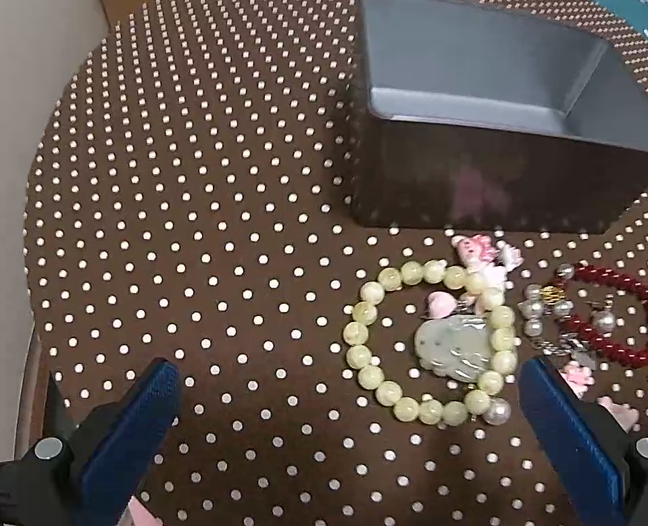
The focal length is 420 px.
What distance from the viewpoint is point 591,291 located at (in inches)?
7.04

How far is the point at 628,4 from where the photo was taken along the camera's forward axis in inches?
37.20

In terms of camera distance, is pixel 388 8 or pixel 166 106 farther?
pixel 166 106

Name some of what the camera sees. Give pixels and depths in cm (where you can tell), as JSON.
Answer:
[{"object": "round brown polka-dot table", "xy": [217, 197], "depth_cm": 19.7}, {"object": "pale green bead bracelet", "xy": [363, 332]}, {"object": "open grey metal box", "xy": [494, 109], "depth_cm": 22.8}, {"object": "jade pendant", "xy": [451, 342], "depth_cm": 16.0}]

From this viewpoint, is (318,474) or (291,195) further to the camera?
(291,195)

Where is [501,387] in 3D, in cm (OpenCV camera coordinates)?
(6.8, 4.9, 14.7)

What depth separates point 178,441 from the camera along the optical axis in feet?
0.483

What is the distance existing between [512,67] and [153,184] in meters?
0.210

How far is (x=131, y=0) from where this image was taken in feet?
2.814

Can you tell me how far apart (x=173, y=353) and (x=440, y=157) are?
13.1 cm

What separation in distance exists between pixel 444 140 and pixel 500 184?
3.8cm

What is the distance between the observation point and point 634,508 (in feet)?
0.153

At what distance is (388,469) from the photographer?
0.145 m

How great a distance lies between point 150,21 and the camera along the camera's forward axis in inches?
10.62

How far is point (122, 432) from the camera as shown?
79 millimetres

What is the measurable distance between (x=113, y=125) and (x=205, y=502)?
0.677 ft

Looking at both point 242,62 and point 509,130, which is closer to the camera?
point 509,130

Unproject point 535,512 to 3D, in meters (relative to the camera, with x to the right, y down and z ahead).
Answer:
(0.085, 0.105, 0.134)
